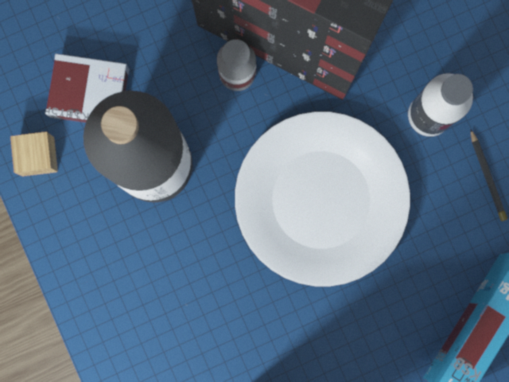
**Question:** Estimate how far from the lens the pencil seen at <488, 177> is.
(a) 116 cm (b) 70 cm
**Answer:** (a)

**Question:** Estimate how far from the lens the block seen at <33, 153> is.
(a) 209 cm (b) 60 cm (c) 390 cm (d) 112 cm
**Answer:** (d)

**Question:** Estimate how far from the lens the spot at <300, 230> is.
(a) 217 cm (b) 115 cm
**Answer:** (b)

